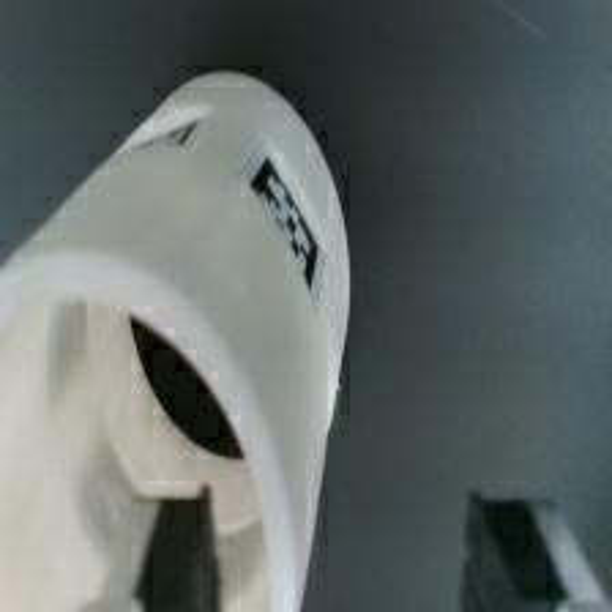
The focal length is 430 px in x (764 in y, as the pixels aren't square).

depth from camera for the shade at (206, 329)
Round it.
About 6 cm.

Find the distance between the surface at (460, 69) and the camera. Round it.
About 15 cm.

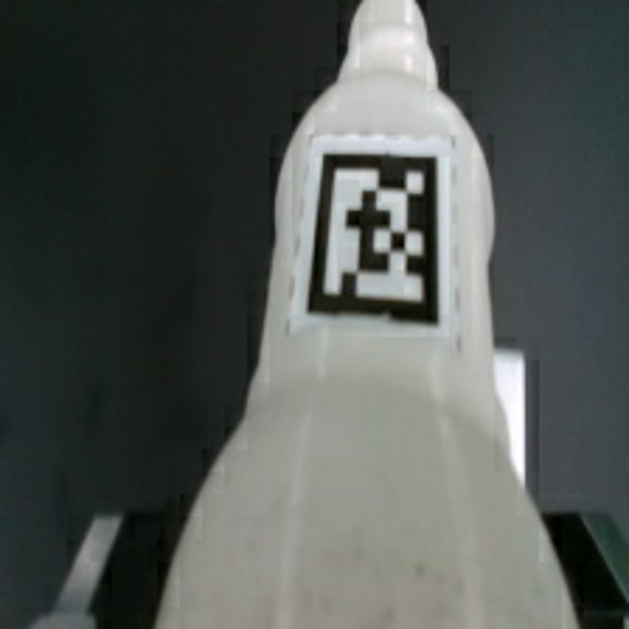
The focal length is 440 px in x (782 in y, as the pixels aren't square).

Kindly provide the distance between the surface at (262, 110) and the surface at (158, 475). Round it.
About 11 cm.

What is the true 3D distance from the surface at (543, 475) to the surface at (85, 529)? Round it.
About 21 cm.

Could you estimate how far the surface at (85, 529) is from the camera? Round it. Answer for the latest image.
About 19 cm.

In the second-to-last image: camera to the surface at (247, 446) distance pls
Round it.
About 6 cm.

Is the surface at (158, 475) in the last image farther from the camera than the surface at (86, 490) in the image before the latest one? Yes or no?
Yes.

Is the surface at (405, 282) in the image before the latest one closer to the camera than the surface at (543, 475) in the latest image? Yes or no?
Yes.

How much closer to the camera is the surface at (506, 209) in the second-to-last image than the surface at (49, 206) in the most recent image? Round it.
4 cm.

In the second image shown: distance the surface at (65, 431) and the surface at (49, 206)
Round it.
About 6 cm.

